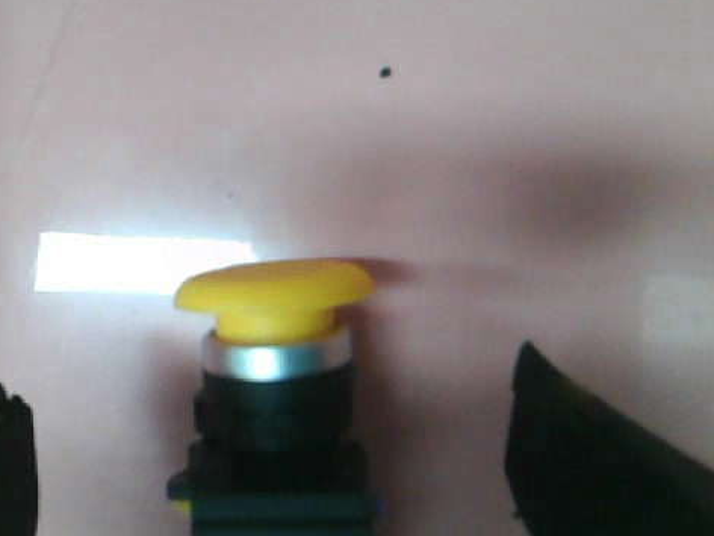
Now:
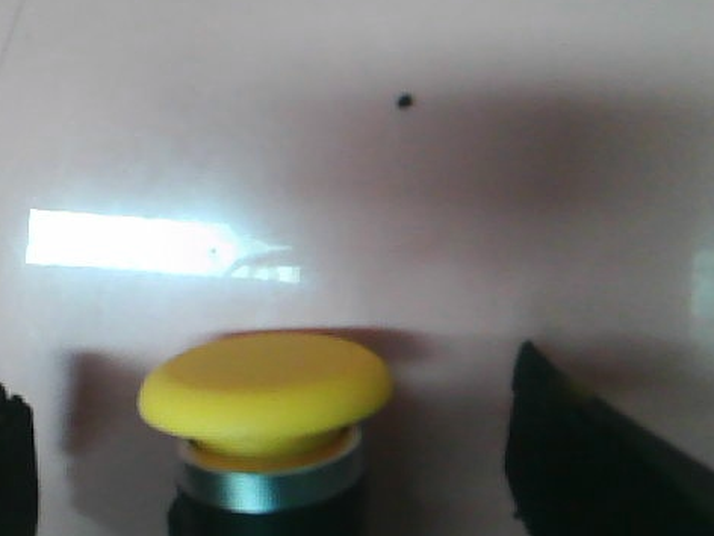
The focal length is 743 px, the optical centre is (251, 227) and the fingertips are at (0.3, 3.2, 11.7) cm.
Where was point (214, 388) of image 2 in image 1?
[232, 282]
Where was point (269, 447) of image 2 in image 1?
[277, 329]
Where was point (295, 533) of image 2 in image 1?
[298, 398]
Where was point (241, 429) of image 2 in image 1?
[254, 312]
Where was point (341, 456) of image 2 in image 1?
[333, 338]
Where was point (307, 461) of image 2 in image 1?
[308, 340]
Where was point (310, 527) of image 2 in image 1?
[309, 392]
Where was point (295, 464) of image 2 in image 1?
[298, 341]
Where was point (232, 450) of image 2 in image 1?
[246, 333]
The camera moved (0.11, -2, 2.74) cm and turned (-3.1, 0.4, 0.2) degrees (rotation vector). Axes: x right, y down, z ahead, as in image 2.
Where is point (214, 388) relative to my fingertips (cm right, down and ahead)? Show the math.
Match in image 1: (232, 282)
Lens distortion: small
With the camera's turn undone = (232, 282) rotated by (3.1, -0.4, -0.2) degrees = (227, 242)
Shift in y = 242 − 388 = -146 px
Pixels from centre = 242 − 227 = 15 px
Depth = (focal length × move down − pixels from centre × move ahead) ÷ shift = (743 × (-2) − 15 × 2.74) ÷ (-146) = (-1486 − 41.1) ÷ (-146) = -1527.1 ÷ (-146) = 10.5 cm
Right of the camera = (x − centre x) × depth ÷ focal length = (214 − 251) × 10.5 ÷ 743 = -0.5 cm
Down from the camera = (y − centre y) × depth ÷ focal length = (388 − 227) × 10.5 ÷ 743 = 2.3 cm
From the fingertips = (right, down, depth) − fingertips = (-0.5, 2.3, 10.5) − (0.3, 3.2, 11.7) = (-0.8, -0.9, -1.2) cm
If I closed now, would that point be between the fingertips? maybe
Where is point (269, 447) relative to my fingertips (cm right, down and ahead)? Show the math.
Match in image 1: (277, 329)
Lens distortion: small
With the camera's turn undone = (277, 329) rotated by (3.1, -0.4, -0.2) degrees = (272, 288)
Shift in y = 288 − 447 = -159 px
Pixels from centre = 288 − 227 = 61 px
Depth = (focal length × move down − pixels from centre × move ahead) ÷ shift = (743 × (-2) − 61 × 2.74) ÷ (-159) = (-1486 − 167.14) ÷ (-159) = -1653.14 ÷ (-159) = 10.4 cm
Right of the camera = (x − centre x) × depth ÷ focal length = (269 − 251) × 10.4 ÷ 743 = 0.3 cm
Down from the camera = (y − centre y) × depth ÷ focal length = (447 − 227) × 10.4 ÷ 743 = 3.1 cm
From the fingertips = (right, down, depth) − fingertips = (0.3, 3.1, 10.4) − (0.3, 3.2, 11.7) = (0.0, -0.1, -1.3) cm
If I closed now, would that point be between the fingertips? yes
